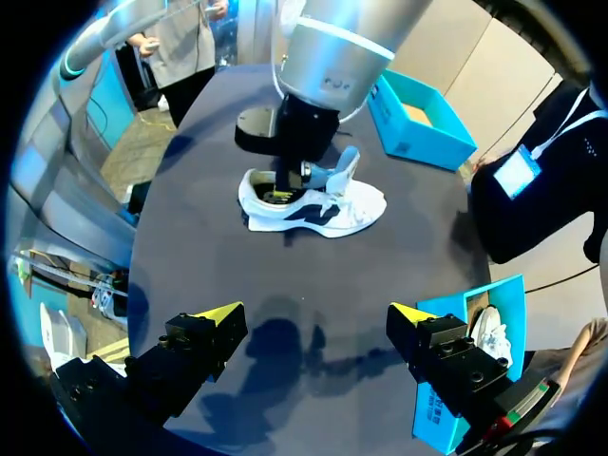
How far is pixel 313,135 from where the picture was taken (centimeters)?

20.3

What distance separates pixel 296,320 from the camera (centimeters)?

33.7

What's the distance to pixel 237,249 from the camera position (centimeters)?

36.4

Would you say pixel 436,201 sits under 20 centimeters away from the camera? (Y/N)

N

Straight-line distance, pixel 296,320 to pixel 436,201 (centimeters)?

48.1

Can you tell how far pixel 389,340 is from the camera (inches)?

13.6

